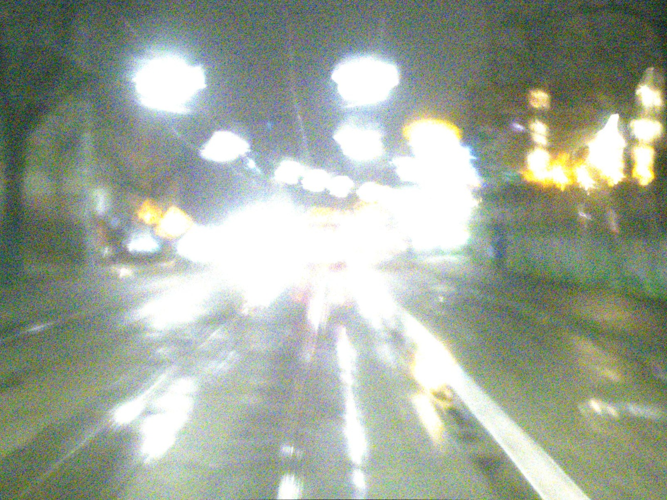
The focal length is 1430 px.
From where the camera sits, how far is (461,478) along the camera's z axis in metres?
8.66

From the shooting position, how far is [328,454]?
31.7 feet

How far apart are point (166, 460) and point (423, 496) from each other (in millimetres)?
2086

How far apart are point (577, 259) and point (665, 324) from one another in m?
16.8

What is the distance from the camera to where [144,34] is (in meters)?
40.4

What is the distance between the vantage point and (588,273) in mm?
36428

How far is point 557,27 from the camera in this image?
36579mm

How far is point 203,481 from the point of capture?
28.6 feet

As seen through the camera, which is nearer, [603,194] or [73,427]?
[73,427]

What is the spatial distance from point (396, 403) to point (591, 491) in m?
4.16

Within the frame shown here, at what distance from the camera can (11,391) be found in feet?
45.0

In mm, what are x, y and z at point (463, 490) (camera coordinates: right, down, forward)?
(762, 1395, 8340)

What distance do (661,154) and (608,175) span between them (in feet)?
22.0

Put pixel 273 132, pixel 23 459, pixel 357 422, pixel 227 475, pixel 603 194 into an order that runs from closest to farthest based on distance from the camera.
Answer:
pixel 227 475
pixel 23 459
pixel 357 422
pixel 603 194
pixel 273 132

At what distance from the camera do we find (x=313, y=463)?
30.0 feet

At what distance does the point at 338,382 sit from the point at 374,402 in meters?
1.20

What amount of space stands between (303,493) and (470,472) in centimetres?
122

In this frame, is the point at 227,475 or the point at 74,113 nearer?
the point at 227,475

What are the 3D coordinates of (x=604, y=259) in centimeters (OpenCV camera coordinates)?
(650, 23, 3420)

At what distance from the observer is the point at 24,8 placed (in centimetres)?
4079

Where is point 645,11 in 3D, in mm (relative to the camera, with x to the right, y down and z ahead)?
(10889, -8262, 49746)

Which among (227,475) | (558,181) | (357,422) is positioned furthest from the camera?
(558,181)

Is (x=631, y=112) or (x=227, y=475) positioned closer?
(x=227, y=475)
